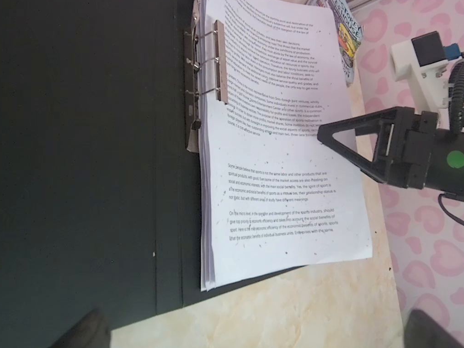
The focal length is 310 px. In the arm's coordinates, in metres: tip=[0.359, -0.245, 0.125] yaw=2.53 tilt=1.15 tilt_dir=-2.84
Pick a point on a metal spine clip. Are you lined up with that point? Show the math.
Metal spine clip: pixel (208, 61)
Spot straight below the gripper: (71, 306)
Error right in the image: about 0.068 m
Error up in the image: about 0.168 m
Image right, in the arm's axes = (cos(yaw), sin(yaw)) = (cos(2.53), sin(2.53)) = (-0.819, 0.574)
Image up, in the arm's axes = (-sin(yaw), cos(yaw)) = (-0.574, -0.819)
Move = error right * image right + error up * image up = 0.068 * (-0.819, 0.574) + 0.168 * (-0.574, -0.819) = (-0.152, -0.099) m
New position = tip + move = (0.359, -0.245) + (-0.152, -0.099) = (0.207, -0.344) m
Length of the move = sqrt((-0.152)^2 + (-0.099)^2) = 0.181 m
Lined up (within 0.02 m)? 0.181 >= 0.02, so no
